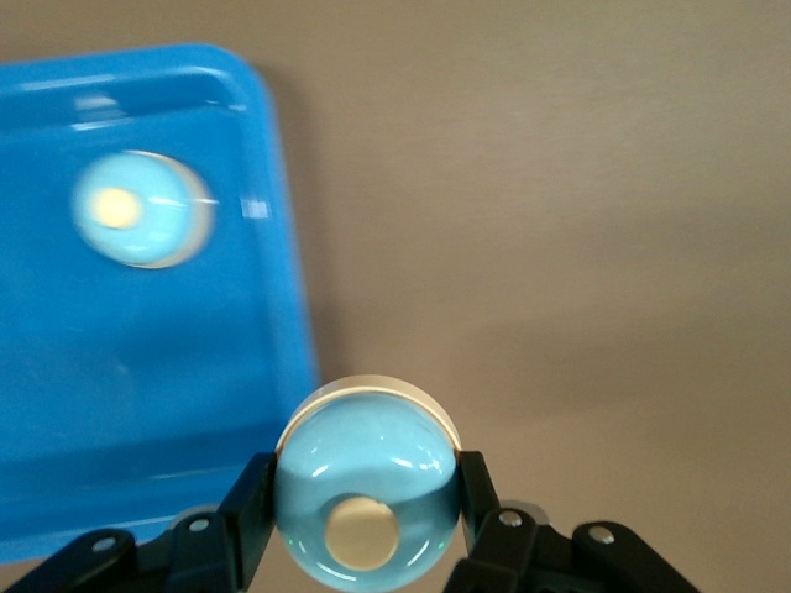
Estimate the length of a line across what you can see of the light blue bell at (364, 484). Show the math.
Physical span ≈ 5.2 cm
Edge pixels: (274, 484), (457, 484)
Span in the image = 457 − 274 = 183 px
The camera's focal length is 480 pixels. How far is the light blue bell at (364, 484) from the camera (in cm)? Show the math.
Depth = focal length × physical span / span in the image = 480 × 5.2 / 183 = 13.6 cm
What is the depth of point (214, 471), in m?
0.297
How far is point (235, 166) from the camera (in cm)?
27.5
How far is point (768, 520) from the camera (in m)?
0.323
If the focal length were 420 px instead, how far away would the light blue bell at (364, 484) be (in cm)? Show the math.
Depth = focal length × physical span / span in the image = 420 × 5.2 / 183 = 11.9 cm
